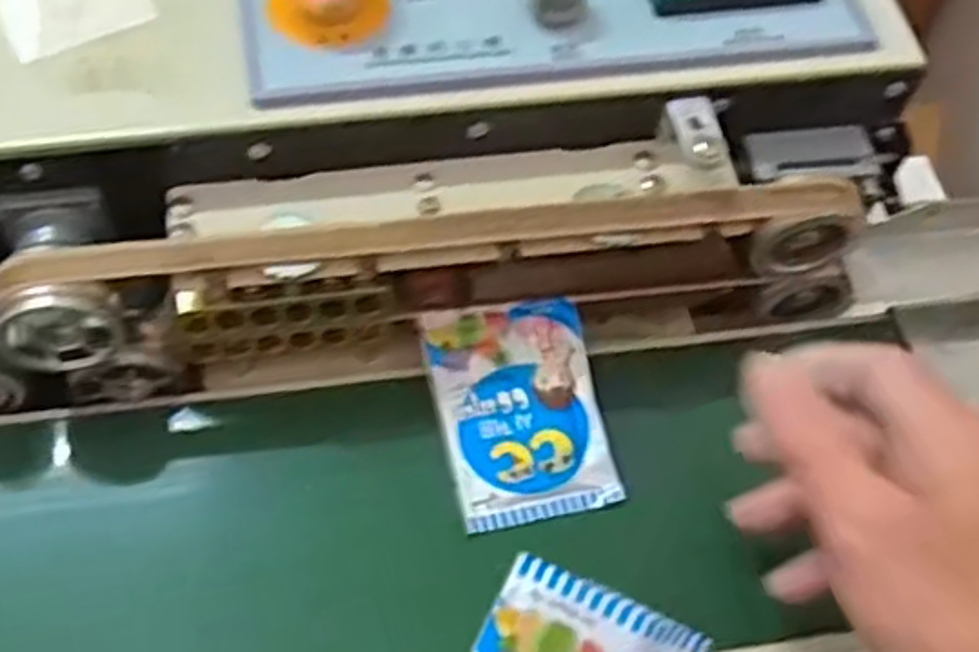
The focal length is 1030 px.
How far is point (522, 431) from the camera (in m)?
0.425
